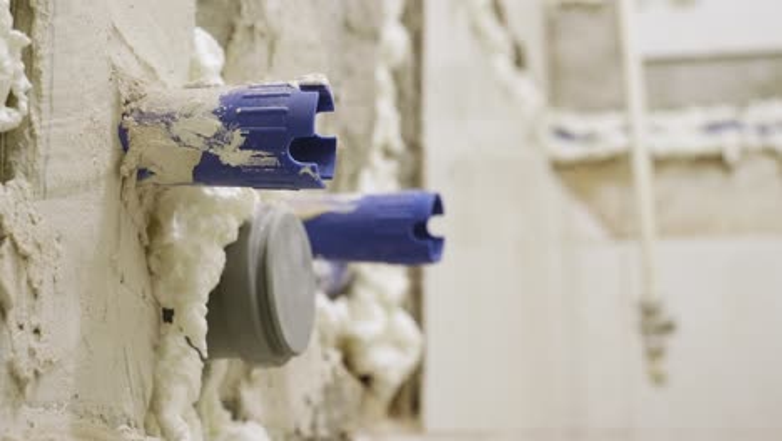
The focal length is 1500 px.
Does the protruding water pipe at (x=231, y=136) measure wider than 70 millimeters across? Reply YES or NO.
NO

For this image, determine the depth of the protruding water pipe at (x=231, y=136).
Approximately 517 millimeters

I'd like the distance from the camera to the round grey plug at (x=264, y=293).
Approximately 582 millimeters

What is the length of the protruding water pipe at (x=231, y=136) at its widest or tallest, whichever is longer?
Approximately 74 millimeters

distance the round grey plug at (x=264, y=293) and the protruding water pipe at (x=231, y=136)
Approximately 87 millimeters

Could you tell me how long the round grey plug at (x=264, y=293) is in the real world?
Approximately 61 millimeters

